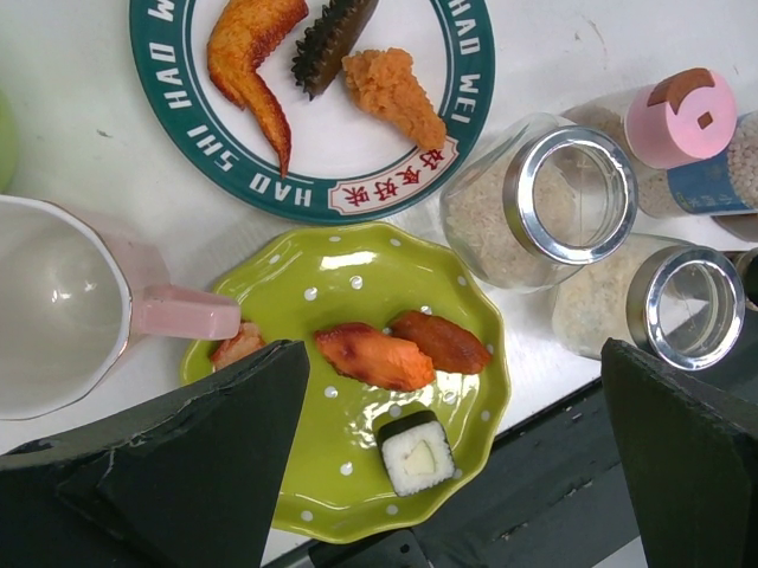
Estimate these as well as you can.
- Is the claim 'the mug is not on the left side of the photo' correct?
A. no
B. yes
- A.
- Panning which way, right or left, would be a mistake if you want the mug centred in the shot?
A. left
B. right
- B.
